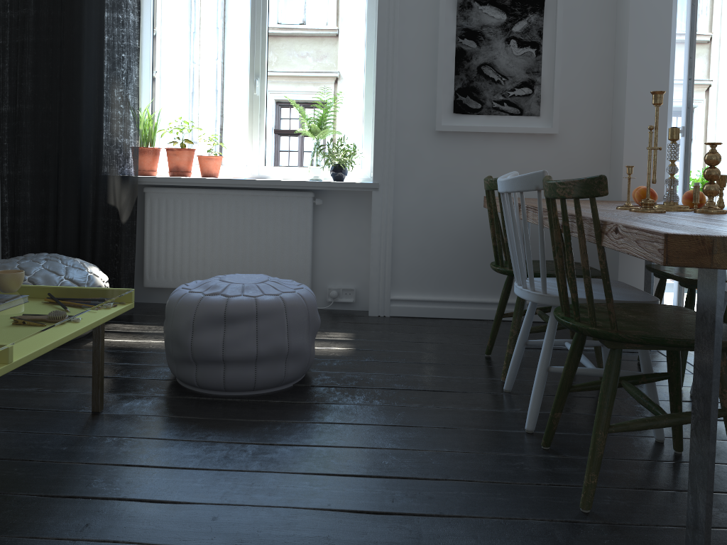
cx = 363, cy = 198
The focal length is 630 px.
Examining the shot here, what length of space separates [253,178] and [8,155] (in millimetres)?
1417

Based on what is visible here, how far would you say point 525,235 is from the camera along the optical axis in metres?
2.05

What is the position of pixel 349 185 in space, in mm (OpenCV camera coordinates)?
(-79, -71, 3574)

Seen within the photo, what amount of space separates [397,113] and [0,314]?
264 inches

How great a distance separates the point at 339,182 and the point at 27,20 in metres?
1.95

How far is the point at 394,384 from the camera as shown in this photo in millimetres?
2420

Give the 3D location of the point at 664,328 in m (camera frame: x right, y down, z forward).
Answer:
(0.76, 0.33, 1.58)

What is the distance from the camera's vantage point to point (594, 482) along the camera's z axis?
153cm

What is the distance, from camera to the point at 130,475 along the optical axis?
165cm

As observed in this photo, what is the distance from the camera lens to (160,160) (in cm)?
414

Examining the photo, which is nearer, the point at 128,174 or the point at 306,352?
the point at 306,352

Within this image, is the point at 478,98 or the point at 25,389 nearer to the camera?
the point at 25,389

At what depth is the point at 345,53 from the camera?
4071 mm

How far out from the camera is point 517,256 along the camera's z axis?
6.95 feet

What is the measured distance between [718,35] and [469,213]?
10.4m

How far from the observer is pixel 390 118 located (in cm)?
357

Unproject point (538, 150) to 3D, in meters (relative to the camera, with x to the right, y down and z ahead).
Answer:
(1.00, -0.27, 3.56)

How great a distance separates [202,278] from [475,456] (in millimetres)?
2276

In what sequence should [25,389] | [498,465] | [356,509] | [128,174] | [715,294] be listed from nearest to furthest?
[715,294] → [356,509] → [498,465] → [25,389] → [128,174]

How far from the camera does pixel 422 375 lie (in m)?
2.56

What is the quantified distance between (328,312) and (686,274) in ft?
6.31

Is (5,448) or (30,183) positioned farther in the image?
(30,183)

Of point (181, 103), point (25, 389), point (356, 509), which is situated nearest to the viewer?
point (356, 509)
